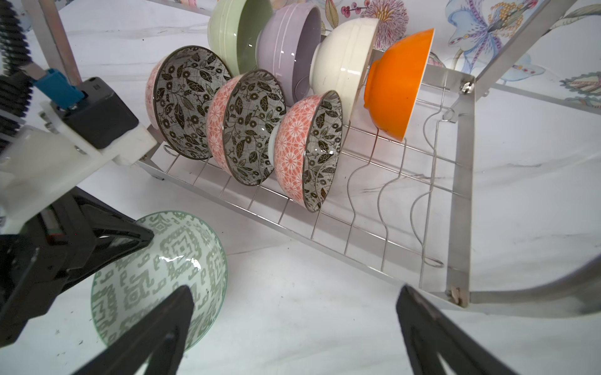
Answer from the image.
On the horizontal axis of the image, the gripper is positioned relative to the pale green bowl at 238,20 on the right.
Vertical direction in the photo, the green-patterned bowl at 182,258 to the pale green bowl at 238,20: up.
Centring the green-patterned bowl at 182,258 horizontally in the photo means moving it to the right.
